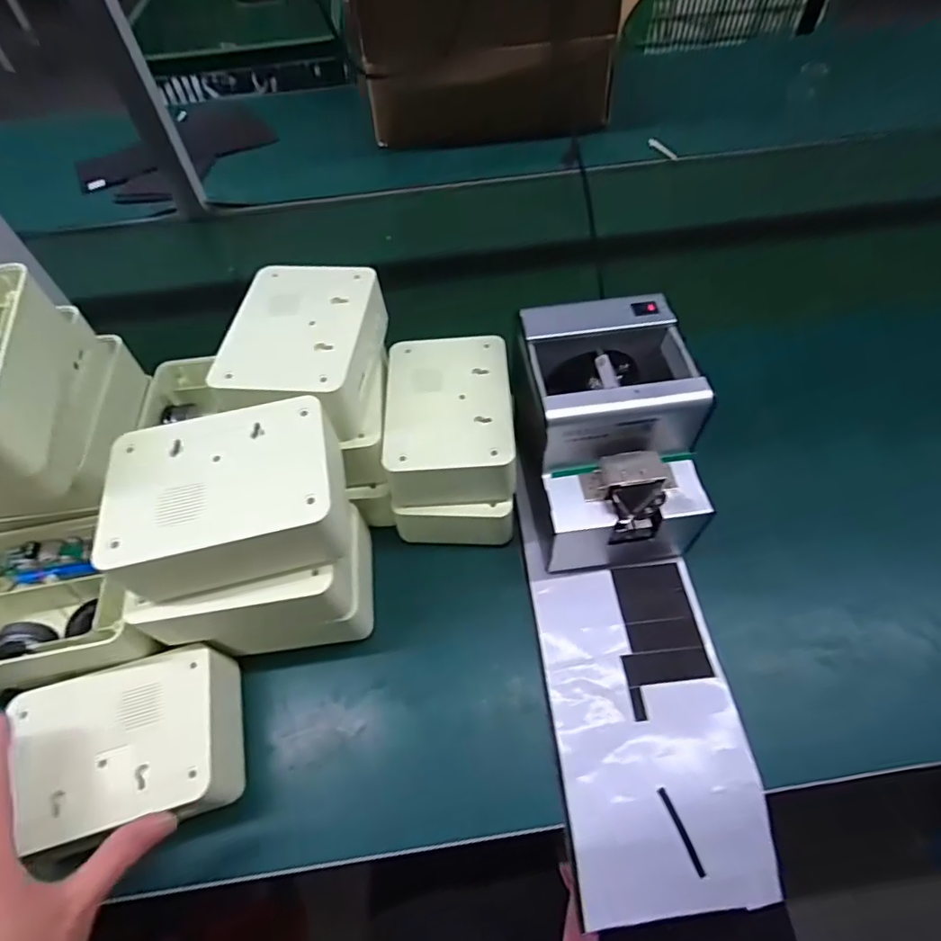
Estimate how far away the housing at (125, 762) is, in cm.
36.9
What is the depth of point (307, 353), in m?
0.397
